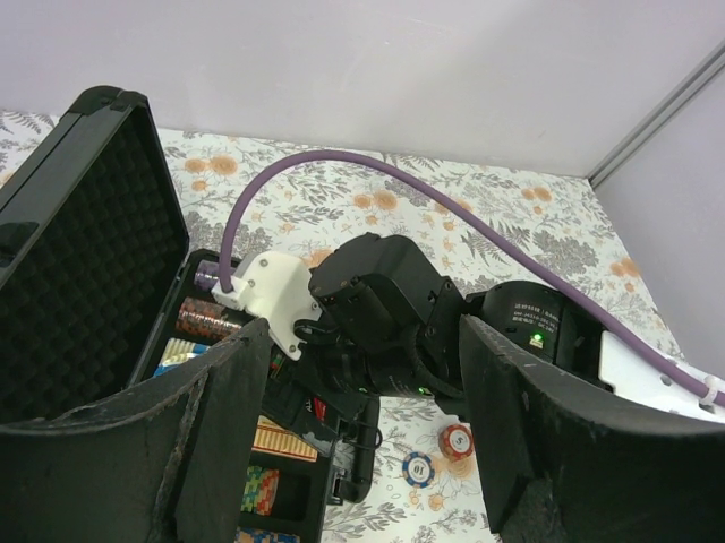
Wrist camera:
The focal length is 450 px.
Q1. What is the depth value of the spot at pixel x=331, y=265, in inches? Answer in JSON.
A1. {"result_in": 11.2}

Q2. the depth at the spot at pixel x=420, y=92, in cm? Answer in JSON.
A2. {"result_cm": 71.3}

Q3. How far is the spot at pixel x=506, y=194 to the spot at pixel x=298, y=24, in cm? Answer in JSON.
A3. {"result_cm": 48.5}

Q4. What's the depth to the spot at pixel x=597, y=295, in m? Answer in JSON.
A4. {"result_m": 0.783}

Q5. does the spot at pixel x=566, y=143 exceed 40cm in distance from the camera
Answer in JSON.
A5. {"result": true}

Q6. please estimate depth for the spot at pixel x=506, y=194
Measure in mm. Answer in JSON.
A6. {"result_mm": 855}

